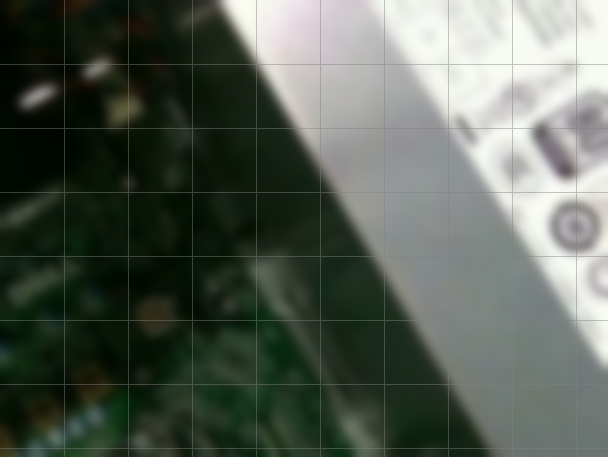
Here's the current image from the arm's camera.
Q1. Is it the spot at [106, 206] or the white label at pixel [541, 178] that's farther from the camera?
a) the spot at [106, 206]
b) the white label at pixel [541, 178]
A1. a)

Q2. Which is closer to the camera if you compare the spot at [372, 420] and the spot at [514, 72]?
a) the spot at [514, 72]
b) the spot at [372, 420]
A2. a)

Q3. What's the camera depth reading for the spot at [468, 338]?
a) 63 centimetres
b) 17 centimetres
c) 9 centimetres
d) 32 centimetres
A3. c)

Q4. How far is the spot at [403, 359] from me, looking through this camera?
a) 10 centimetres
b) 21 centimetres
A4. a)

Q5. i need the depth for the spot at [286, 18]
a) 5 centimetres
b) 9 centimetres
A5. b)

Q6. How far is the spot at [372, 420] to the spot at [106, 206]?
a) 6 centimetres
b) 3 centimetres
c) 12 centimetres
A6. c)

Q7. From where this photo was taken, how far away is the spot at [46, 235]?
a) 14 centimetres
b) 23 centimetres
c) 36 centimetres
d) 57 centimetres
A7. b)

